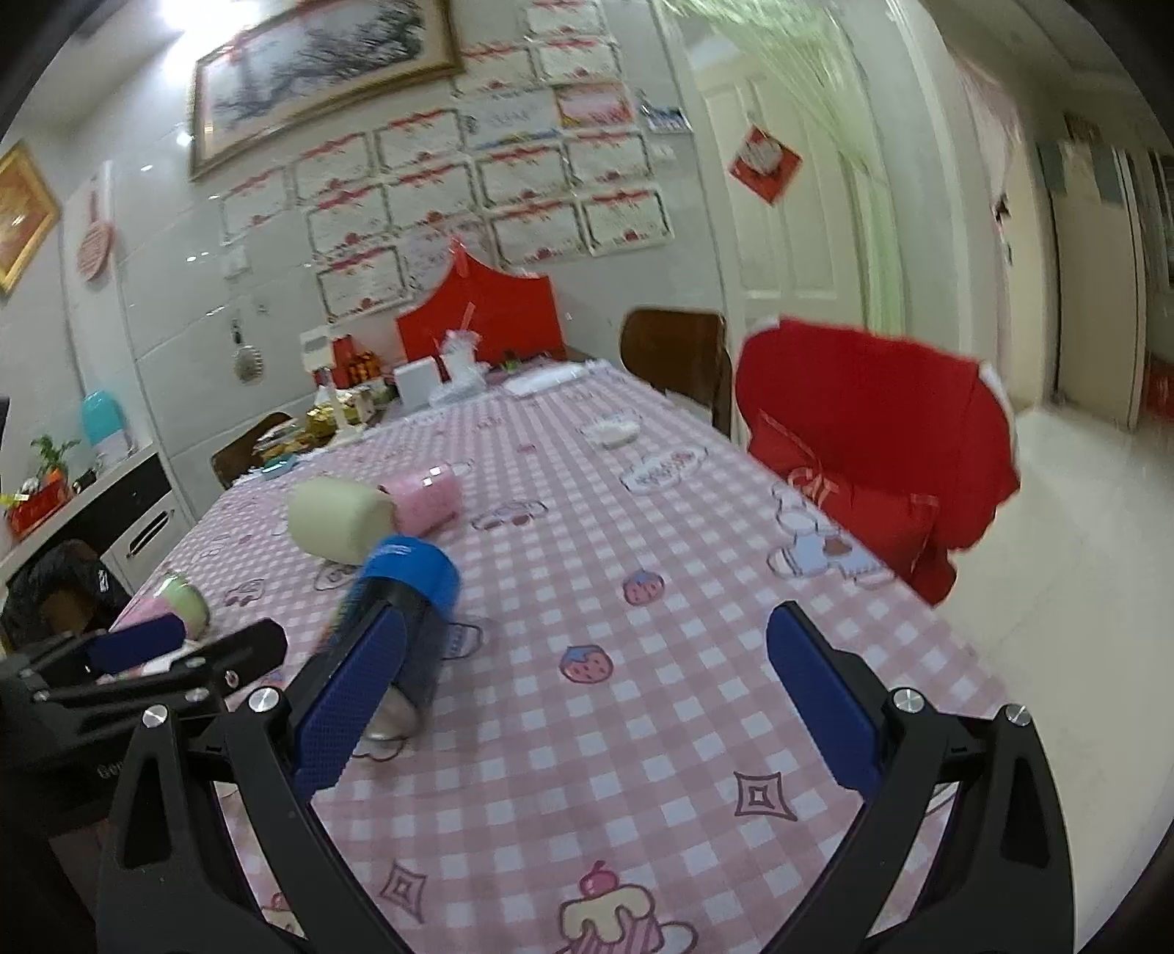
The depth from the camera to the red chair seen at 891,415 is 40.8cm.
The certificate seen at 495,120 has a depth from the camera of 100.3cm.
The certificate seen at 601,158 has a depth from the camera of 111.6cm.
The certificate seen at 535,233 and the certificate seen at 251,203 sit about 92.4cm from each other.
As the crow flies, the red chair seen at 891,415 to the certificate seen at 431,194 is 125.5cm.
